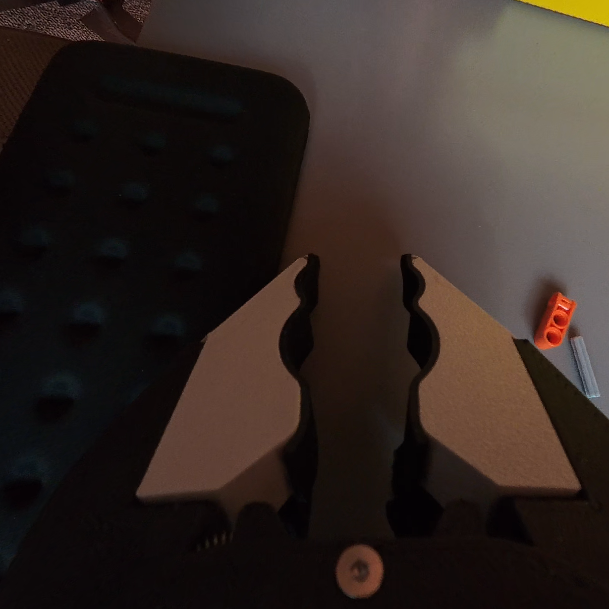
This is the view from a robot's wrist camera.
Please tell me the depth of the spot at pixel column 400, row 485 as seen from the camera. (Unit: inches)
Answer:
roughly 5.2 in
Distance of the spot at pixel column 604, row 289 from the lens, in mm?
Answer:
roughly 150 mm
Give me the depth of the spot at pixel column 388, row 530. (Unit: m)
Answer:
roughly 0.130 m
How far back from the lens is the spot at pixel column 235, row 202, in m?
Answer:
roughly 0.144 m
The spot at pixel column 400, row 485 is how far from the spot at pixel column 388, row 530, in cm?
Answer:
roughly 1.4 cm
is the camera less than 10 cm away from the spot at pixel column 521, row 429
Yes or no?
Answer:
yes
